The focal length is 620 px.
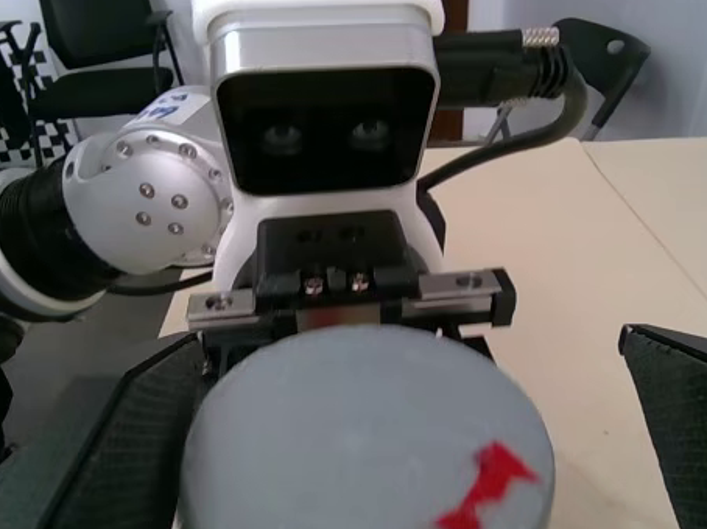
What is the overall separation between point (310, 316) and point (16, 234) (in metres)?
0.170

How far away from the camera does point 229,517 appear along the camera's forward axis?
0.231 feet

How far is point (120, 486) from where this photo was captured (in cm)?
6.7

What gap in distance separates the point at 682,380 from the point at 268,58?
85 millimetres

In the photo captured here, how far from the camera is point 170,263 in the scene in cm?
25.5

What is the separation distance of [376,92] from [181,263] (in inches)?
6.25

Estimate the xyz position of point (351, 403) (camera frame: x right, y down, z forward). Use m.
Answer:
(0.000, 0.018, 0.080)

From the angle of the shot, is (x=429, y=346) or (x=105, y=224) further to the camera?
(x=105, y=224)

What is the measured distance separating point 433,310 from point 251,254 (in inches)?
2.00

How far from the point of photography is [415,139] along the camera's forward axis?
137 mm

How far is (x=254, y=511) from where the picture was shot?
0.070 metres

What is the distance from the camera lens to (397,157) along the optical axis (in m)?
0.141

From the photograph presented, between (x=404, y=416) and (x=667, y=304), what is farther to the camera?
(x=667, y=304)

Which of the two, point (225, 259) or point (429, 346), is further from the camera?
point (225, 259)

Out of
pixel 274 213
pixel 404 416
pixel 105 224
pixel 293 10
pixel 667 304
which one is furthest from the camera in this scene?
pixel 667 304

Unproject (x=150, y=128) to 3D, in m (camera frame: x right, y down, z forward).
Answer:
(-0.074, -0.050, 0.230)

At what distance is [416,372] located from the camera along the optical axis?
0.086 m

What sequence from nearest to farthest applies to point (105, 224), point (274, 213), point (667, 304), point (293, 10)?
point (293, 10)
point (274, 213)
point (105, 224)
point (667, 304)

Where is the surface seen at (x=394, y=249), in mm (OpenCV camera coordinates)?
(10, -4, 147)

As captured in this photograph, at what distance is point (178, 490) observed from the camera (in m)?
0.078

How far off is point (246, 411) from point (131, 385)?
0.055 feet

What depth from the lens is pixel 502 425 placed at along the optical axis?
79 millimetres

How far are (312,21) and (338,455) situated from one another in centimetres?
8.0
